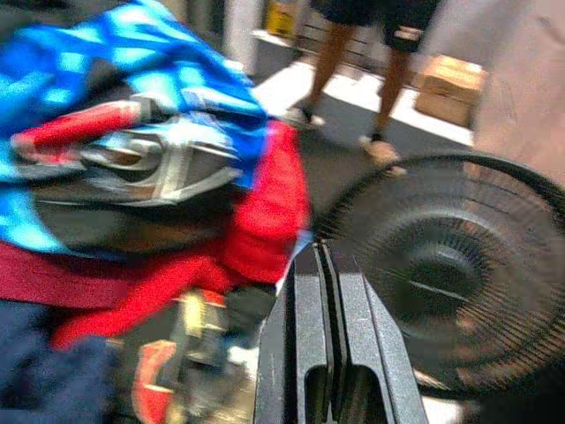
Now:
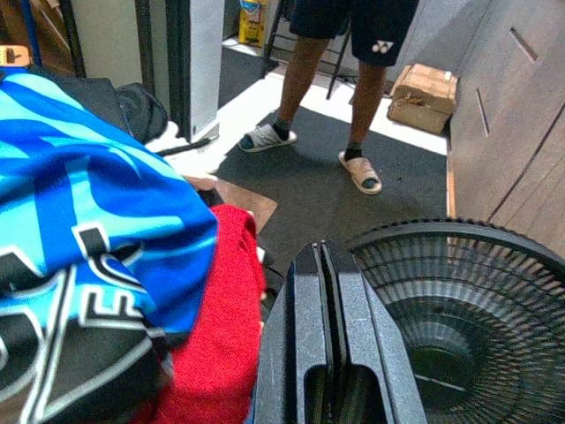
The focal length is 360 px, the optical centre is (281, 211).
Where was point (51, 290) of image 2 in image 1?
[172, 124]
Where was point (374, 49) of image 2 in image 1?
[401, 34]
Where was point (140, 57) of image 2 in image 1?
hidden
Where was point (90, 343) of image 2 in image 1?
[195, 161]
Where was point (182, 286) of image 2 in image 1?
[246, 155]
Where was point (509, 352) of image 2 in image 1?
[505, 267]
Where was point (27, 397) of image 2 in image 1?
[155, 186]
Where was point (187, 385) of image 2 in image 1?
[247, 227]
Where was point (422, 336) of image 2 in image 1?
[430, 252]
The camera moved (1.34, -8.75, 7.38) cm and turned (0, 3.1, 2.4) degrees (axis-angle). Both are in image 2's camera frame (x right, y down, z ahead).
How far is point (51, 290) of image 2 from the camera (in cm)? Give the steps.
Match in image 1: (172, 124)
Lens distortion: small
With the camera's turn undone = (172, 124) rotated by (0, -3.1, -2.4) degrees = (147, 128)
Parallax in y = 128 - 290 = -162 px
Pixels from centre = 128 - 211 = -83 px
Depth = (focal length × move down - pixels from centre × move ahead) / parallax = (360 × (-8.75) - (-83) × 7.38) / (-162) = (-3150 - (-612.54)) / (-162) = -2537.46 / (-162) = 15.7 cm
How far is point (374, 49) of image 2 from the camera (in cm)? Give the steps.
Match in image 1: (401, 34)
Lens distortion: small
With the camera's turn undone = (401, 34) rotated by (0, -3.1, -2.4) degrees = (372, 32)
Parallax in y = 32 - 49 = -17 px
Pixels from centre = 32 - 211 = -179 px
Depth = (focal length × move down - pixels from centre × move ahead) / parallax = (360 × (-8.75) - (-179) × 7.38) / (-17) = (-3150 - (-1321.02)) / (-17) = -1828.98 / (-17) = 107.6 cm
